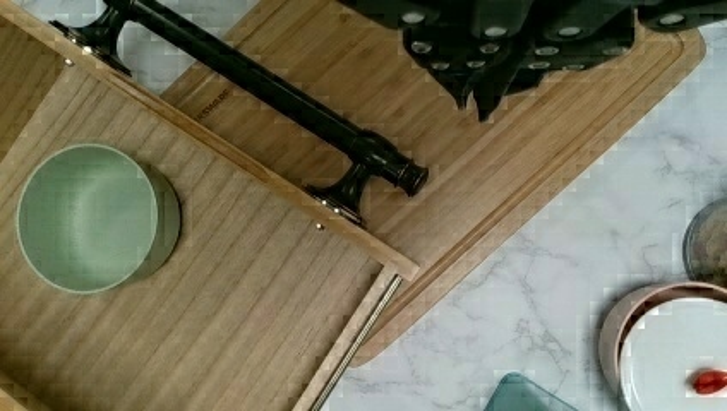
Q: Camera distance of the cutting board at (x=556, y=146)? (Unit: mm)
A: I'd say 444 millimetres.
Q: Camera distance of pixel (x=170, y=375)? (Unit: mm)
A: I'd say 438 millimetres.
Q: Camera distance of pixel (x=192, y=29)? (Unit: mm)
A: I'd say 395 millimetres.
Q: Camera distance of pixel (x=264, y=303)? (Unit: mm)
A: I'd say 435 millimetres.
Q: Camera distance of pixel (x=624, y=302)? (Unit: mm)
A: I'd say 418 millimetres.
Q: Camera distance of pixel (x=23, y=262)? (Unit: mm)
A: I'd say 460 millimetres.
